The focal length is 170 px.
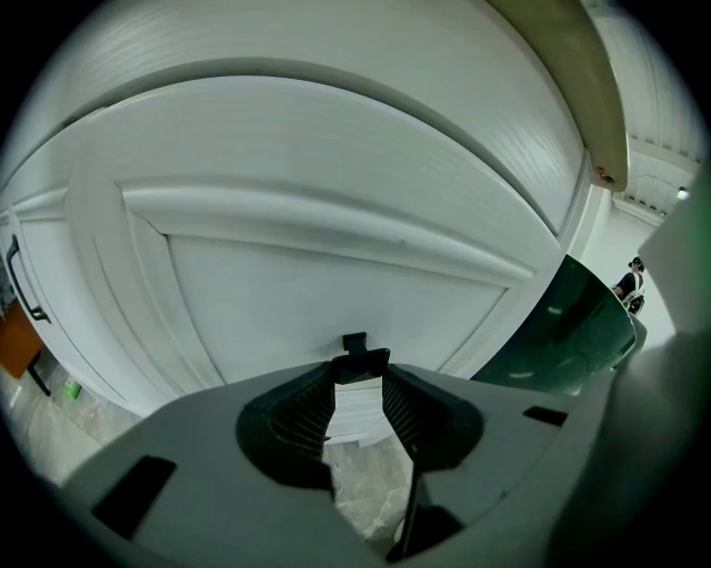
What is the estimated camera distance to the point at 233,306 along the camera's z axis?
0.094 metres

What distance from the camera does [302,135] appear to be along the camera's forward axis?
48mm

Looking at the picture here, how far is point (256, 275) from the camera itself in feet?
0.281

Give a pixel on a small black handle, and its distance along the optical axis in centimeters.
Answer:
(363, 361), 9.6 centimeters

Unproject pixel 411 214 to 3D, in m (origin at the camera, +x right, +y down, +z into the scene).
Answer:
(0.026, -0.032, 0.075)

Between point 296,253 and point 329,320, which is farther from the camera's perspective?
point 329,320

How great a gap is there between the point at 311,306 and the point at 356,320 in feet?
0.100

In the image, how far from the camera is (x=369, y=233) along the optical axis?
76 mm

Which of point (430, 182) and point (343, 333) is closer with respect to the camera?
point (430, 182)

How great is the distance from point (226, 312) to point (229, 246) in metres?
0.049

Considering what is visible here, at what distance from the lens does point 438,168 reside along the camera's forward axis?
0.063 metres

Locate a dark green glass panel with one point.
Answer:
[583,327]

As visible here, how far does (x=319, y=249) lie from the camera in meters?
0.079

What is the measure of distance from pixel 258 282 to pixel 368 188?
0.253 ft

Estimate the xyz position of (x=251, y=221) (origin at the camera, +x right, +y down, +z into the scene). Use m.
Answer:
(-0.045, -0.026, 0.062)

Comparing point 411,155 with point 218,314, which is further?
point 218,314

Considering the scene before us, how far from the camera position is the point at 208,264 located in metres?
0.077

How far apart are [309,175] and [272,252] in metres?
0.043

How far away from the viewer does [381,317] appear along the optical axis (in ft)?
0.369
